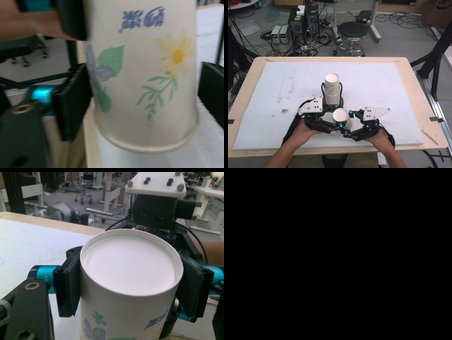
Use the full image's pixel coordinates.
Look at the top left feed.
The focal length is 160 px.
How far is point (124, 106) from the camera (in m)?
0.08
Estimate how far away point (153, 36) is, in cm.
6.9
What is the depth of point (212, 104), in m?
0.10
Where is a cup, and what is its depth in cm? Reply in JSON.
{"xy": [142, 67], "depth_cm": 7.4}
